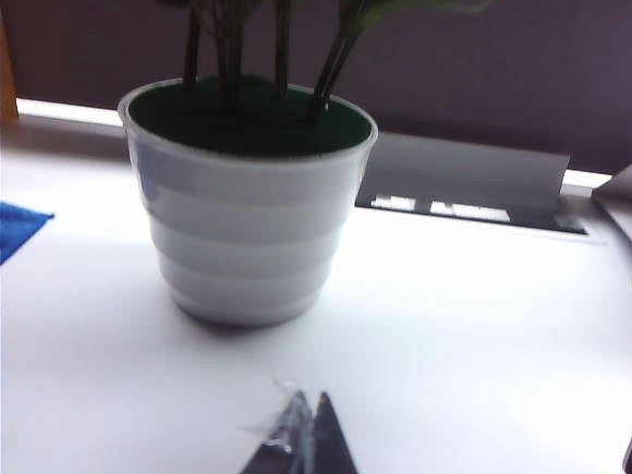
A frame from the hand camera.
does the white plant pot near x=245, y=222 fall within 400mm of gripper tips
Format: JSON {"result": true}
